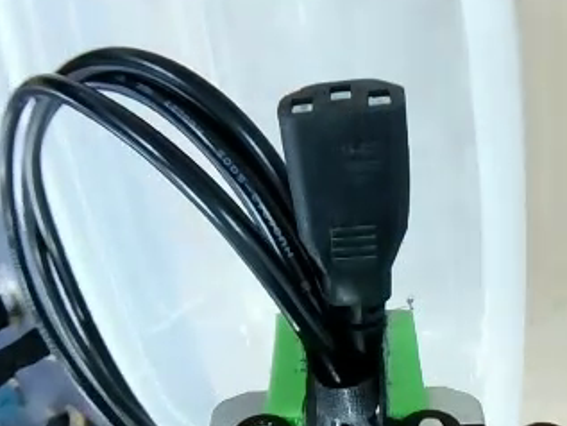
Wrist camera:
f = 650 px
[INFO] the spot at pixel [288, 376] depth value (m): 0.128
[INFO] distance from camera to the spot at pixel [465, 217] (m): 0.304
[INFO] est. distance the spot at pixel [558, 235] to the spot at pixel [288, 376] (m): 0.212
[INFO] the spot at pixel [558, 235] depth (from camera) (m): 0.293
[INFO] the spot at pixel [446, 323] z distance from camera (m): 0.336
